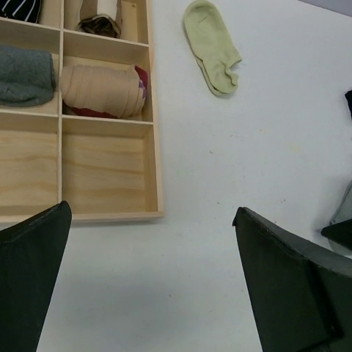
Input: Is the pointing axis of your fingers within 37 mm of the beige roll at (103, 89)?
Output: No.
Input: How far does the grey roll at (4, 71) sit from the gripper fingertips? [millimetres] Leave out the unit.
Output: 270
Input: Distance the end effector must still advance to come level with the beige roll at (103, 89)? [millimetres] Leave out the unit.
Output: 203
